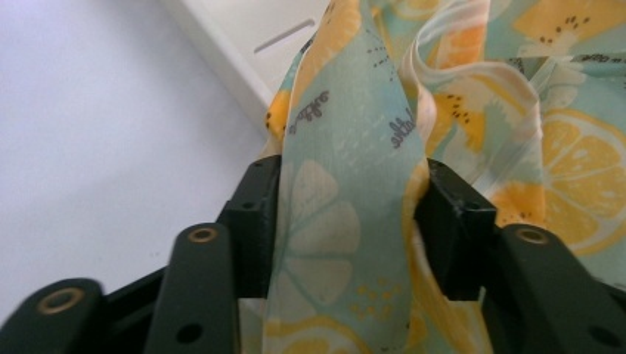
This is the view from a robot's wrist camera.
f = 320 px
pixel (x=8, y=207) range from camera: 0.110m
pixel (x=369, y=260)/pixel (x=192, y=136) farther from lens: pixel (x=192, y=136)
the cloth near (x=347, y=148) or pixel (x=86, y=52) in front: the cloth near (x=347, y=148)
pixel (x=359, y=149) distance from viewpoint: 0.078m
